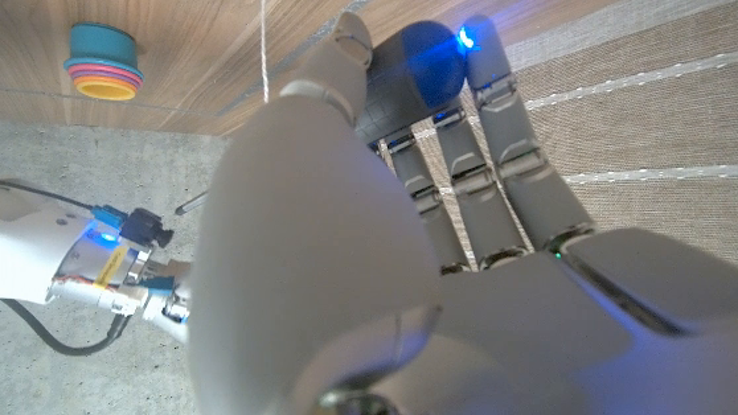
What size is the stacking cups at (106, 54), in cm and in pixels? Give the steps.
Physical size ≈ 8.3 cm
Edge pixels: (98, 98), (112, 27)
Size in the image = sqrt((112 - 98)^2 + (98 - 27)^2) = 72 px
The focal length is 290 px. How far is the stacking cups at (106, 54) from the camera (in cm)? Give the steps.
Depth = focal length * physical size / size in the image = 290 * 8.3 / 72 = 33.4 cm
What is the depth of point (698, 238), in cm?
31.7
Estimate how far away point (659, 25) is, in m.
0.334
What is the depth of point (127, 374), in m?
0.750
